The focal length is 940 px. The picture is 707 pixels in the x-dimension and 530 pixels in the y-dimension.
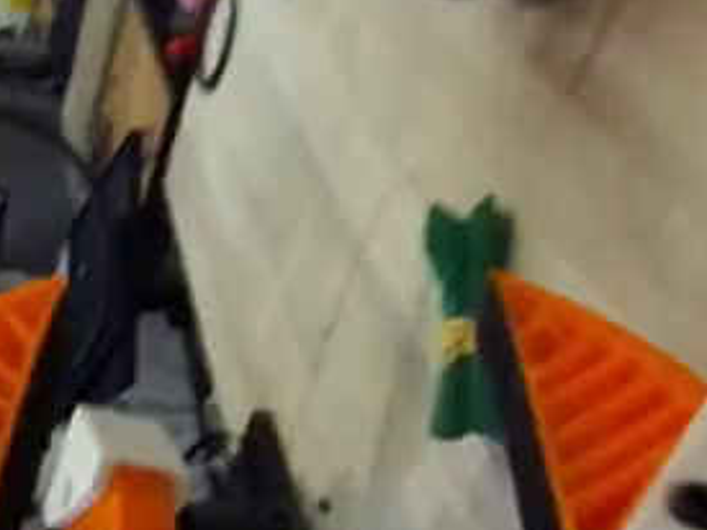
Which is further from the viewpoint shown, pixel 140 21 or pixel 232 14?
pixel 140 21

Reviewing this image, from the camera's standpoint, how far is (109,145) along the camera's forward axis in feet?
6.18

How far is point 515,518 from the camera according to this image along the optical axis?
0.38 metres

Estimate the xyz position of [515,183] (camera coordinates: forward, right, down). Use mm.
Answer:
(408, 67, -34)

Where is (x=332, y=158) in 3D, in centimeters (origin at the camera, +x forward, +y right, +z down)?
(58.8, -1.4, -6.7)

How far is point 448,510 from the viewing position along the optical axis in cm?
41.8

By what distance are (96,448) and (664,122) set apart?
0.22 meters

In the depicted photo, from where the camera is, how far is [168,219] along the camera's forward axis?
3.328 feet

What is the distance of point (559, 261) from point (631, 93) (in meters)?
0.07

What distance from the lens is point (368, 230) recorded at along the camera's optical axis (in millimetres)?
528

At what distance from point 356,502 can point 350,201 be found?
0.564 feet

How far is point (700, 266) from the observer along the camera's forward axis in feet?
1.02

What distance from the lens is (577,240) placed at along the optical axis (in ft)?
1.20

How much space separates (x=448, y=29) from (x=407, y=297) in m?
0.14

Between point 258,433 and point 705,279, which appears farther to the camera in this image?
point 258,433

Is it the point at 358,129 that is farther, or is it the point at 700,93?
the point at 358,129

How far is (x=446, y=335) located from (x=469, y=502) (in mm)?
73

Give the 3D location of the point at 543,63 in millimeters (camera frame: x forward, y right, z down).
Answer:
(400, 78, -84)

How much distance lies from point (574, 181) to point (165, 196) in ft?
2.32

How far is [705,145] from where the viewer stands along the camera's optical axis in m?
0.32

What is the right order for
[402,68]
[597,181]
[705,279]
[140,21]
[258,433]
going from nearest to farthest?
[705,279] < [597,181] < [402,68] < [258,433] < [140,21]

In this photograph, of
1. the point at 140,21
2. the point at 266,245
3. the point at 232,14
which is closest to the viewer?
the point at 266,245

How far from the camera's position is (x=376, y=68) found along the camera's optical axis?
0.55 meters
